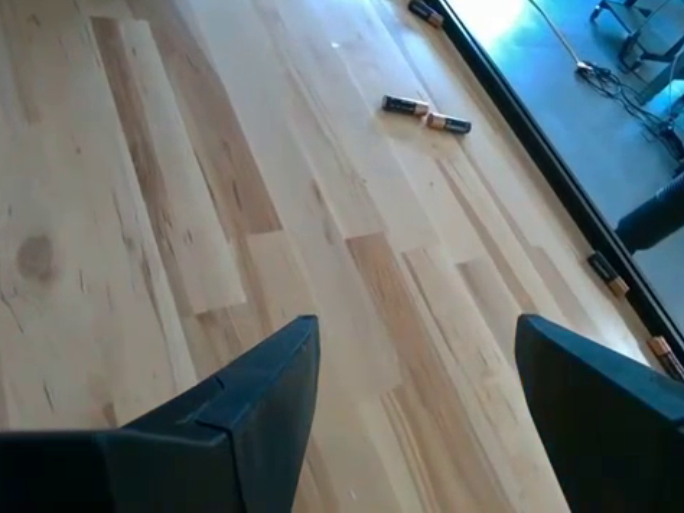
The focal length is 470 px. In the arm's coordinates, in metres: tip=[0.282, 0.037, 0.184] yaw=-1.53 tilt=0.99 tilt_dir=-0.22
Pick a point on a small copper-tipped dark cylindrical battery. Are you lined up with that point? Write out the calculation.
Small copper-tipped dark cylindrical battery: pixel (394, 104)
Going straight down, the gripper lands at: (270, 464)
Error right in the picture ≈ 0.079 m
Error up in the picture ≈ 0.338 m
Picture right, in the arm's axes = (cos(yaw), sin(yaw)) = (cos(-1.53), sin(-1.53)) = (0.041, -0.999)
Picture up, in the arm's axes = (-sin(yaw), cos(yaw)) = (0.999, 0.041)
Move = error right · picture right + error up · picture up = 0.079 · (0.041, -0.999) + 0.338 · (0.999, 0.041) = (0.341, -0.065) m
Goal = tip + move = (0.282, 0.037) + (0.341, -0.065) = (0.623, -0.028) m
Distance to move = √(0.341² + (-0.065)²) = 0.347 m
Lined up (within 0.02 m)? 0.347 ≥ 0.02, so no
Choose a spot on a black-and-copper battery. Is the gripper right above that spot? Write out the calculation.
Black-and-copper battery: pixel (443, 123)
Going straight down, the gripper lands at: (270, 464)
Error right in the picture ≈ 0.135 m
Error up in the picture ≈ 0.336 m
Picture right, in the arm's axes = (cos(yaw), sin(yaw)) = (cos(-1.53), sin(-1.53)) = (0.041, -0.999)
Picture up, in the arm's axes = (-sin(yaw), cos(yaw)) = (0.999, 0.041)
Move = error right · picture right + error up · picture up = 0.135 · (0.041, -0.999) + 0.336 · (0.999, 0.041) = (0.341, -0.121) m
Goal = tip + move = (0.282, 0.037) + (0.341, -0.121) = (0.623, -0.084) m
Distance to move = √(0.341² + (-0.121)²) = 0.362 m
Lined up (within 0.02 m)? 0.362 ≥ 0.02, so no
